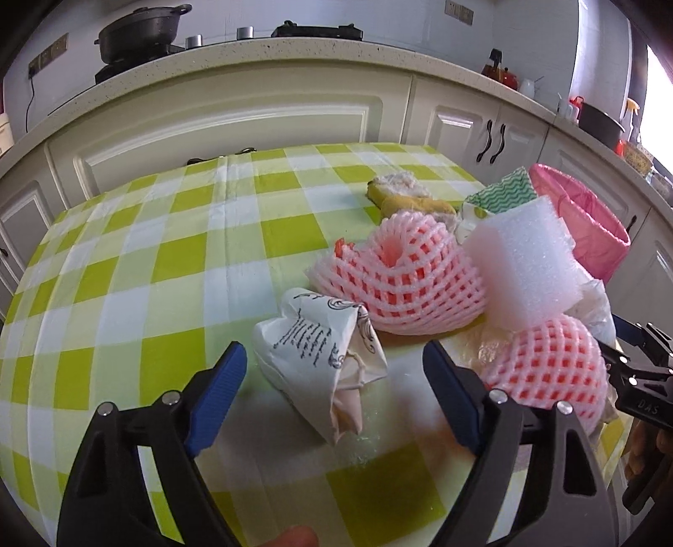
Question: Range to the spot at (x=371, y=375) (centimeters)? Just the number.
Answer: 11.6

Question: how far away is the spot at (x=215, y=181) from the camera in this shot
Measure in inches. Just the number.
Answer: 12.6

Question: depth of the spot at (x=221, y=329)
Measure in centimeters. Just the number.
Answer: 17.2

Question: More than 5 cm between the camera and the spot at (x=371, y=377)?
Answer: yep

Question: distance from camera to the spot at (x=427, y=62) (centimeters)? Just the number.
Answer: 34.0

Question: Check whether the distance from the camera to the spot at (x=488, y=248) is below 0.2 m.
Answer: yep

